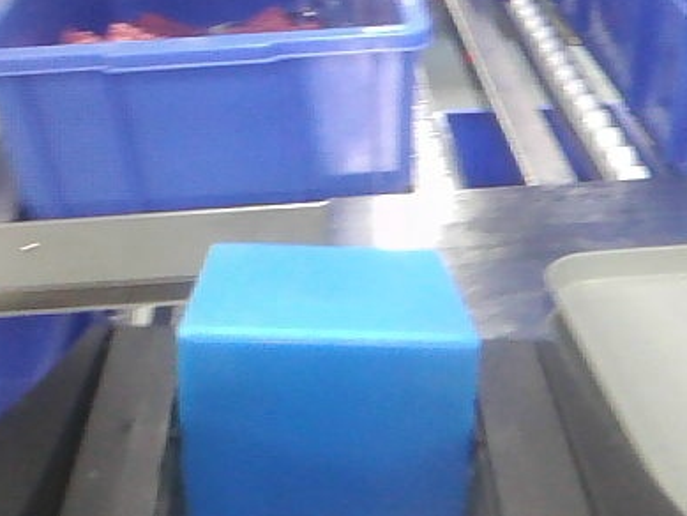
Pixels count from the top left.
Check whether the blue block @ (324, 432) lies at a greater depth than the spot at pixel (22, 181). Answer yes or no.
no
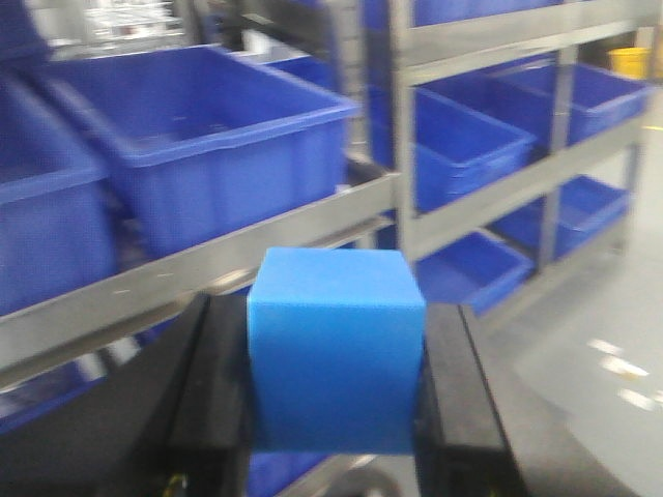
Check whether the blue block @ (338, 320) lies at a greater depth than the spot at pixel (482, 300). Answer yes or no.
no
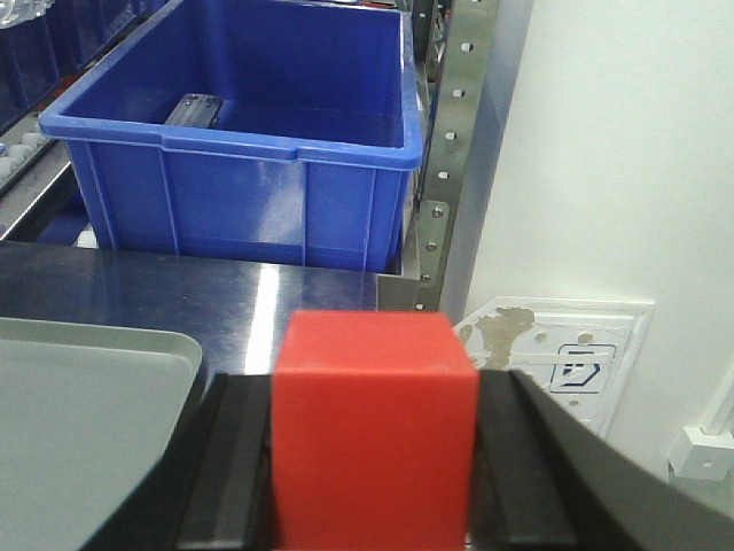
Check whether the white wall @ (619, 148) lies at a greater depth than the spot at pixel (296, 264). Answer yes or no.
yes
